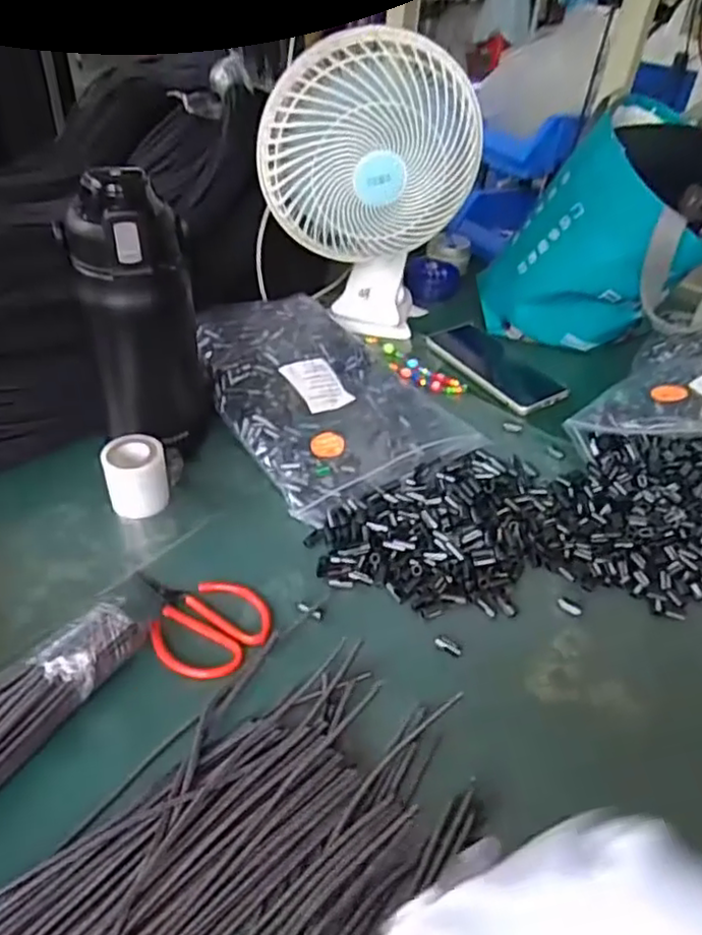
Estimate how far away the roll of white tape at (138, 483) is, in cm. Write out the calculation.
Edges: (134, 434), (134, 520)
Actual span ≈ 7.0 cm
Span in the image = 520 − 434 = 86 px
Focal length ≈ 660 px
Depth = focal length × actual span ÷ span in the image = 660 × 7.0 ÷ 86 = 53.7 cm
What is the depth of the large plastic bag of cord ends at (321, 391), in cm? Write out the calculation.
Edges: (199, 318), (485, 443)
Actual span ≈ 31.0 cm
Span in the image = √((485 − 199)² + (443 − 318)²) = 312 px
Depth = focal length × actual span ÷ span in the image = 660 × 31.0 ÷ 312 = 65.6 cm
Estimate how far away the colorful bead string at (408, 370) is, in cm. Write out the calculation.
Edges: (363, 337), (463, 394)
Actual span ≈ 12.7 cm
Span in the image = √((463 − 363)² + (394 − 337)²) = 115 px
Depth = focal length × actual span ÷ span in the image = 660 × 12.7 ÷ 115 = 72.9 cm
